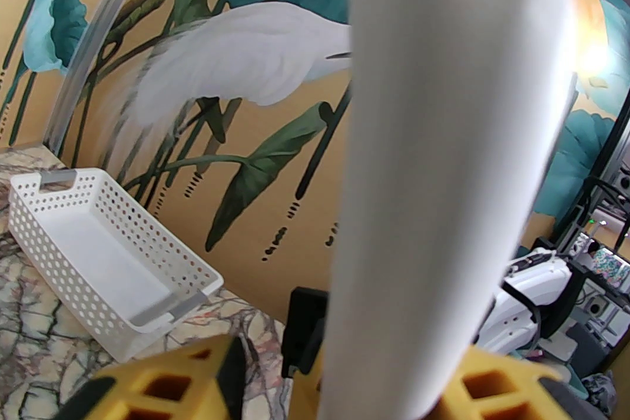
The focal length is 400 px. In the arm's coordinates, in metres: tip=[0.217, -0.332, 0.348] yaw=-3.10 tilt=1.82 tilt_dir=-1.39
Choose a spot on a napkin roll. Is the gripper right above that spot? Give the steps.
Napkin roll: pixel (443, 162)
Spot straight below the gripper: below the image
Gap right in the image ~ -0.010 m
Gap up in the image ~ -0.036 m (measured in the arm's xy plane; from this camera angle, the point appears above the landing spot)
Image right, in the arm's axes = (cos(yaw), sin(yaw)) = (cos(-3.10), sin(-3.10)) = (-0.999, -0.042)
Image up, in the arm's axes = (-sin(yaw), cos(yaw)) = (0.042, -0.999)
Move = gap right * image right + gap up * image up = -0.010 * (-0.999, -0.042) + (-0.036) * (0.042, -0.999) = (0.008, 0.036) m
Goal = tip + move = (0.217, -0.332) + (0.008, 0.036) = (0.225, -0.296) m
Distance to move = sqrt(0.008**2 + 0.036**2) = 0.037 m
Lined up (within 0.02 m)? 0.037 >= 0.02, so no
